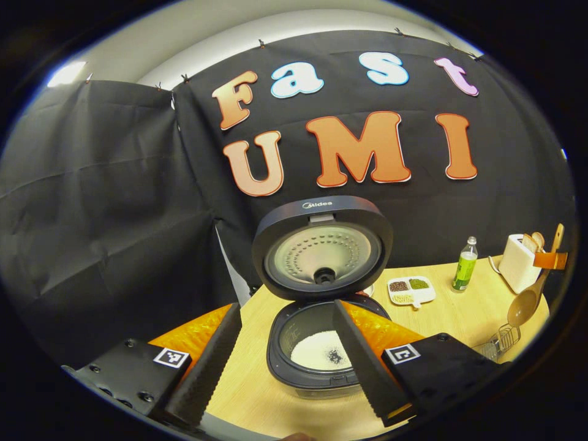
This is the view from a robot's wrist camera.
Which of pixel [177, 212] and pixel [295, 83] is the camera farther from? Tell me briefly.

It would be pixel [177, 212].

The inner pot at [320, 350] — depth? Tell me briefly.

Approximately 32.2 cm.

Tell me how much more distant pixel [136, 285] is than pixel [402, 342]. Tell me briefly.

Pixel [136, 285] sits 48.3 cm further back.

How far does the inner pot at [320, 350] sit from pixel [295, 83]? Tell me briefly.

It's about 104.5 cm.

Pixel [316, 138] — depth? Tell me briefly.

Its depth is about 70.8 cm.

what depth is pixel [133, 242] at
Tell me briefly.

That's 59.1 cm.

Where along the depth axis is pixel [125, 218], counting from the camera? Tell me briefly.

It's 57.3 cm away.

